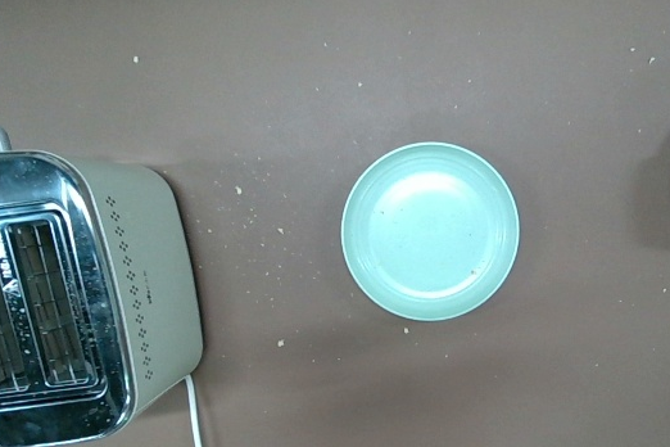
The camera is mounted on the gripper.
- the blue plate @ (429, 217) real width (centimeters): 19.8
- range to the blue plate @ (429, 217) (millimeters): 568
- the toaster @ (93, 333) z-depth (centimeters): 40.8
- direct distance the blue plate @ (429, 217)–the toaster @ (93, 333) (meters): 0.350
